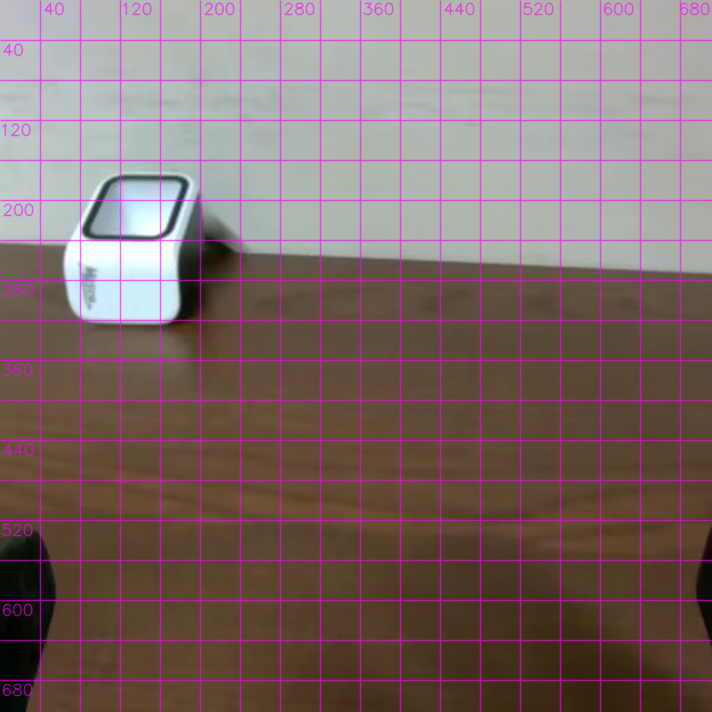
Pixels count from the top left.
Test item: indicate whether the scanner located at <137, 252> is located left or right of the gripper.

left

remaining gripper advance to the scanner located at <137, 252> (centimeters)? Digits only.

38.4

